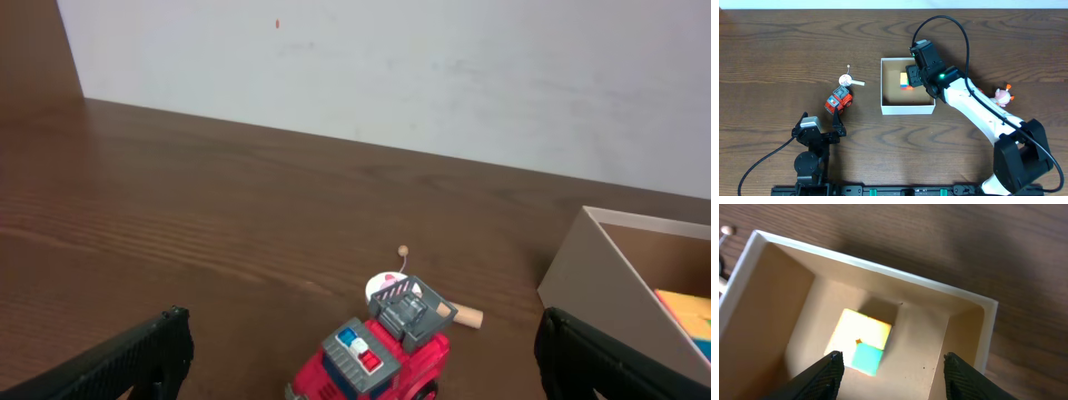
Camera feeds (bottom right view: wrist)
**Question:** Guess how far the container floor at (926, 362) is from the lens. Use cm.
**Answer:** Somewhere near 20.9 centimeters.

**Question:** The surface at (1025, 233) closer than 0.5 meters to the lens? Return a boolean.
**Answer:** True

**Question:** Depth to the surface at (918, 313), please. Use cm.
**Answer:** Roughly 21.8 centimeters.

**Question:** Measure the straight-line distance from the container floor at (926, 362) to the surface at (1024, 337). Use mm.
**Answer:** About 123 millimeters apart.

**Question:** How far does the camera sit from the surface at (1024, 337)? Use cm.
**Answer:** It's roughly 21.2 centimeters from the lens.

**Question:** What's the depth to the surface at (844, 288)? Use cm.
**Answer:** Close to 22.6 centimeters.

